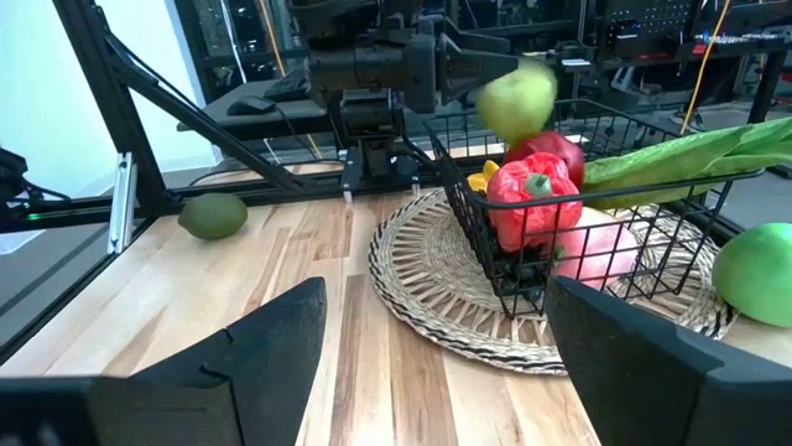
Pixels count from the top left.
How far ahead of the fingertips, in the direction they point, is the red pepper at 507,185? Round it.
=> 21 centimeters.
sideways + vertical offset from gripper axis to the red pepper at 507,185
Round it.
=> Right by 7 centimeters and down by 3 centimeters.
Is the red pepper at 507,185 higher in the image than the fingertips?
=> Yes.
